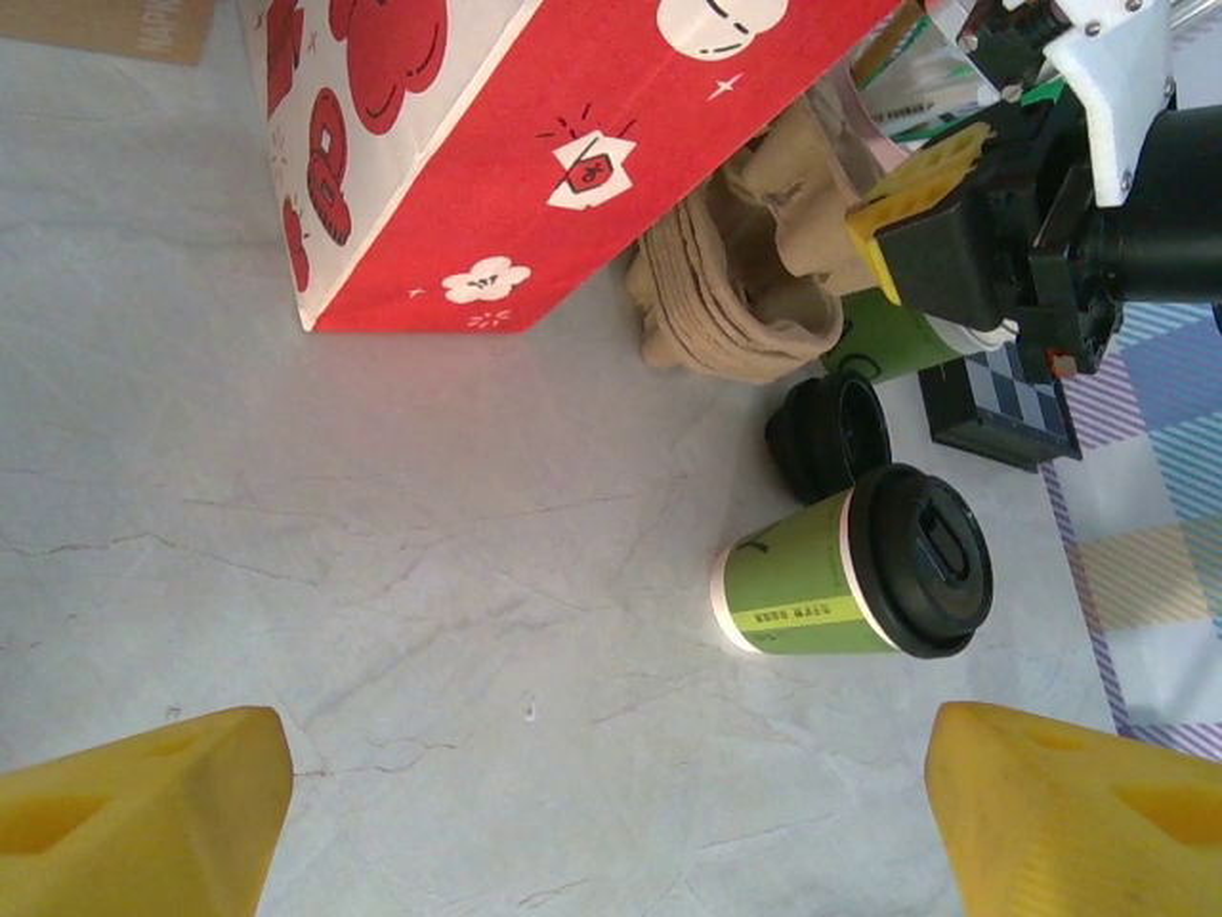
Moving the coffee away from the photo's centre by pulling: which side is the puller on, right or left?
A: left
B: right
B
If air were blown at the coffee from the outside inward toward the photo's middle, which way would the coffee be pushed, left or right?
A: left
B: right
A
